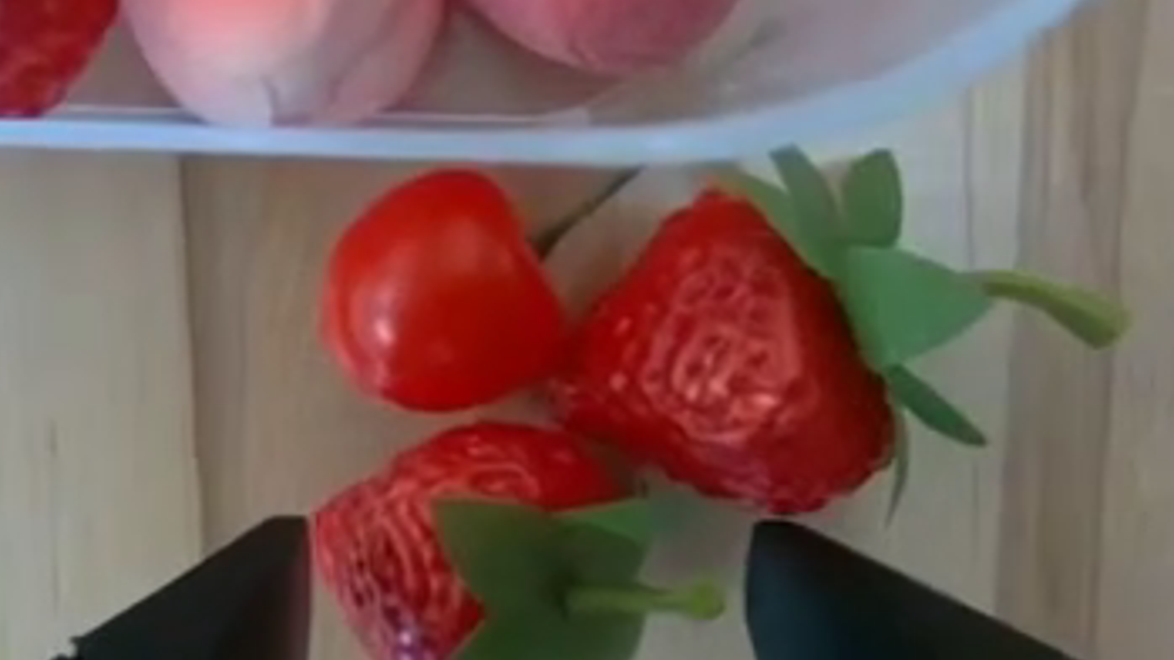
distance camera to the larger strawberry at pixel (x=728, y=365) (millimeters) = 98
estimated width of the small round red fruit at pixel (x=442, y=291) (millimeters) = 22
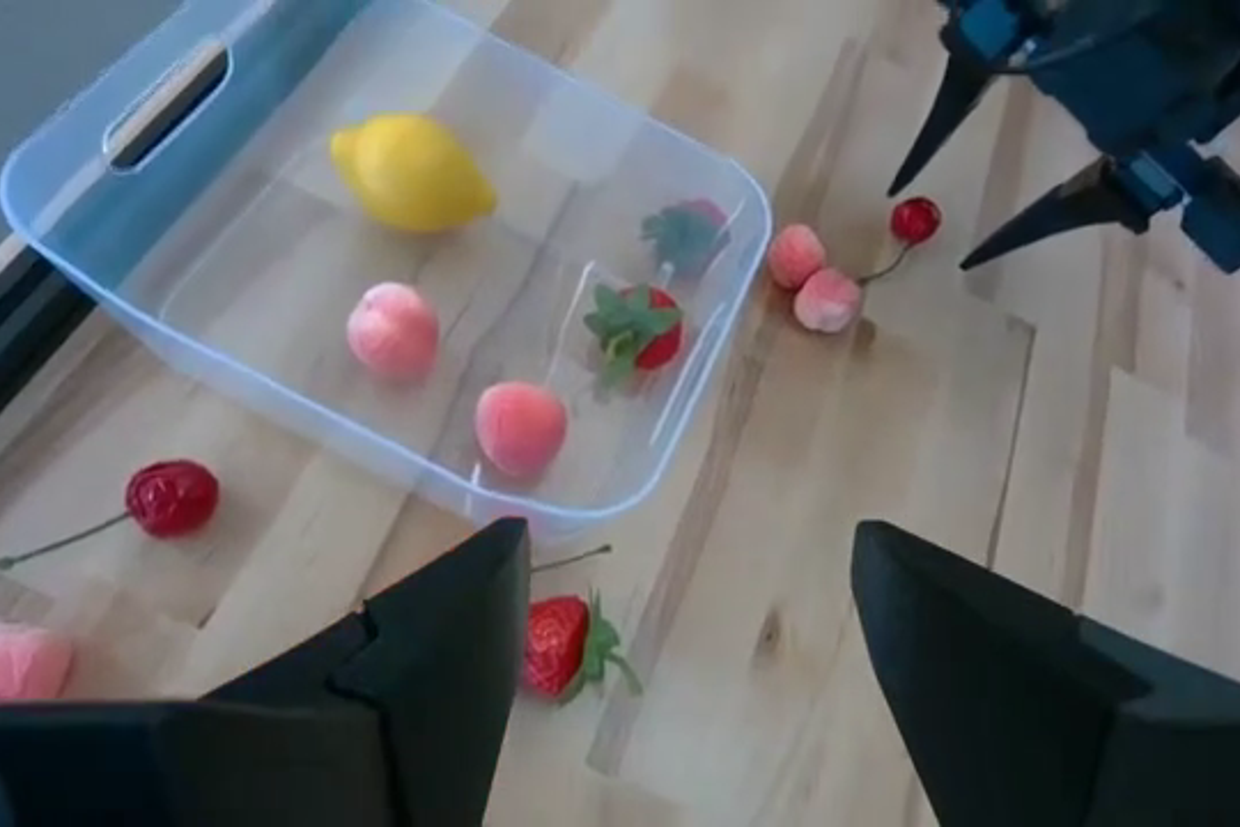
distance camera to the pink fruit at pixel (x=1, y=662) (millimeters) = 200
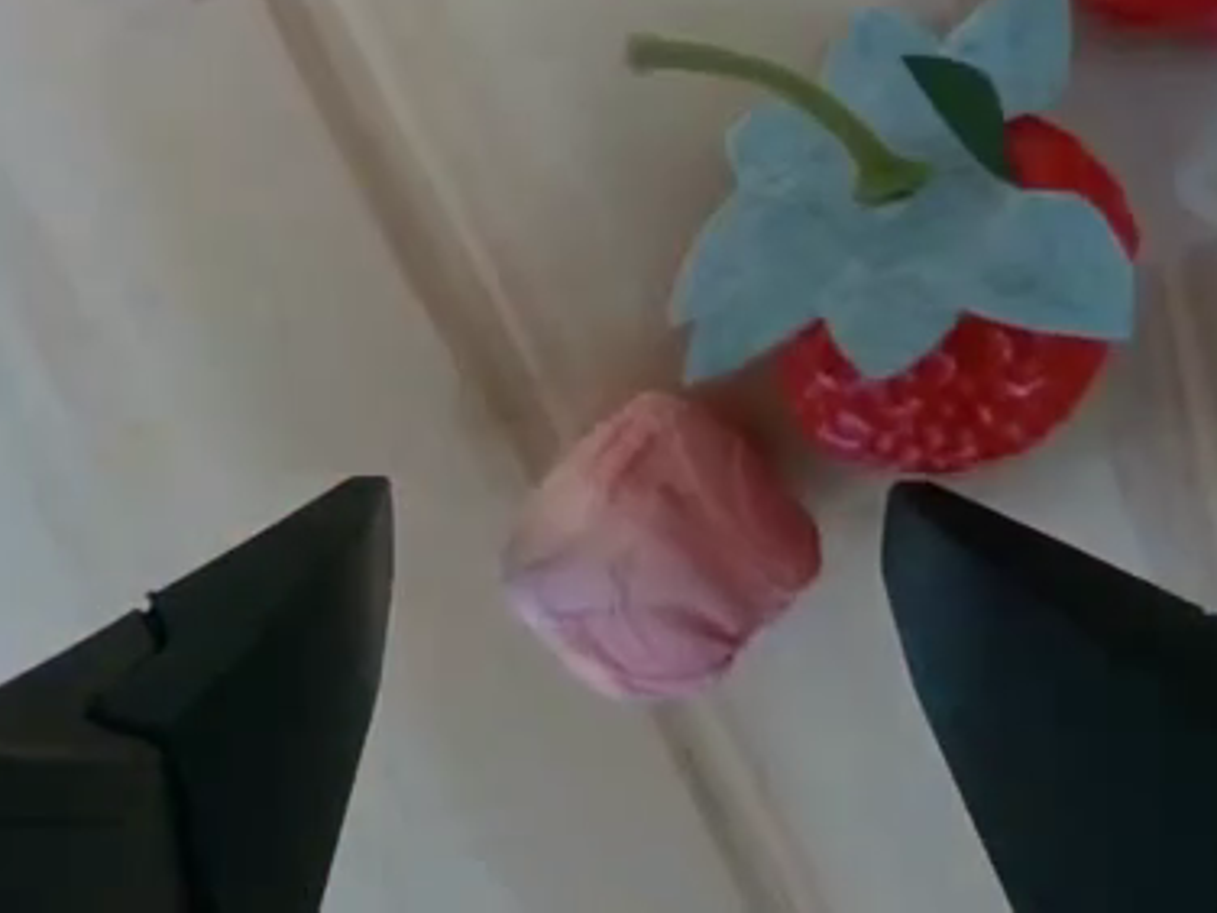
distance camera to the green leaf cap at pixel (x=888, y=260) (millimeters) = 81
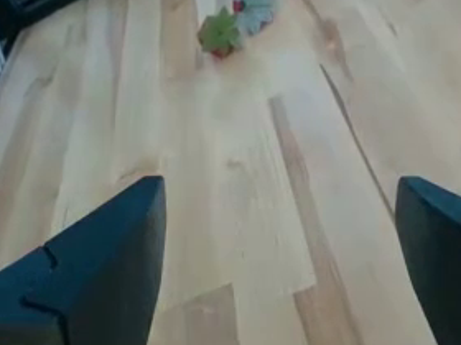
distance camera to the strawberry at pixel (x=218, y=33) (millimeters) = 434
